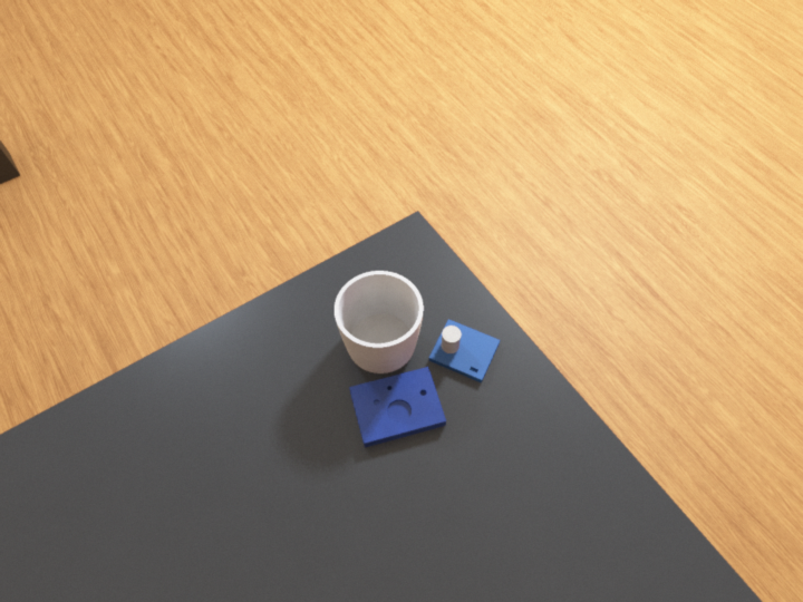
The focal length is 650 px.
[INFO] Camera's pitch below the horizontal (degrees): 59
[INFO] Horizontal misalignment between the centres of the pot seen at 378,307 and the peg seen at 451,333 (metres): 0.088
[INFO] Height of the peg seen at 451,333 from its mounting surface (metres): 0.031
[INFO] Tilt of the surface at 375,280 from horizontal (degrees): 86
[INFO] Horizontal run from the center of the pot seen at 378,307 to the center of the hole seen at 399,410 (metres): 0.102
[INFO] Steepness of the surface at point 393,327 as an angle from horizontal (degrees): 0
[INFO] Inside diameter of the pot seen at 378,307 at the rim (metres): 0.095
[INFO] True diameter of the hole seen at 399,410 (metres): 0.029
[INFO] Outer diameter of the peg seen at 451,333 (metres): 0.023
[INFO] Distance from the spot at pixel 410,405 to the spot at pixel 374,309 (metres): 0.140
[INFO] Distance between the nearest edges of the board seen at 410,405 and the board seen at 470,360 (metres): 0.014
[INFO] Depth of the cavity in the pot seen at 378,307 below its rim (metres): 0.082
